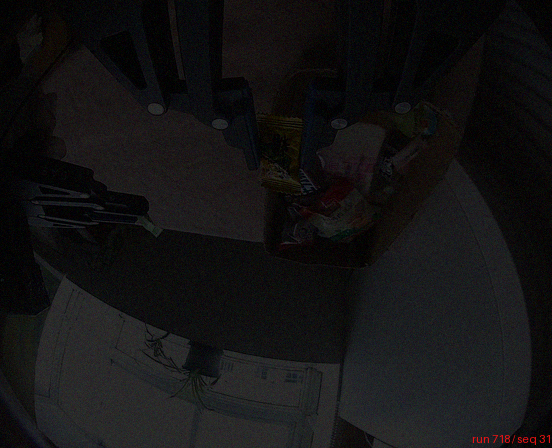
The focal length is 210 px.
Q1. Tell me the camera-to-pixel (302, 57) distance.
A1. Approximately 160 millimeters.

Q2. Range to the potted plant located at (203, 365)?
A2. Approximately 588 millimeters.

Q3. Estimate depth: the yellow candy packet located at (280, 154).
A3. Approximately 114 millimeters.

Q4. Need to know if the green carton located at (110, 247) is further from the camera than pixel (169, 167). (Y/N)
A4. Y.

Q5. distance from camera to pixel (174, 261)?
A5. Approximately 858 millimeters.

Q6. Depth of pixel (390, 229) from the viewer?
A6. Approximately 263 millimeters.

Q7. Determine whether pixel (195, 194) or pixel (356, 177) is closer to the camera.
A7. Pixel (356, 177).

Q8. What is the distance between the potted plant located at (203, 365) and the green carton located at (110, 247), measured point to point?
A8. Approximately 736 millimeters.

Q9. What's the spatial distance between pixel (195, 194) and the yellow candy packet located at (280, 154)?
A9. Approximately 258 millimeters.

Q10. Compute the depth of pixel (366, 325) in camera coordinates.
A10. Approximately 484 millimeters.

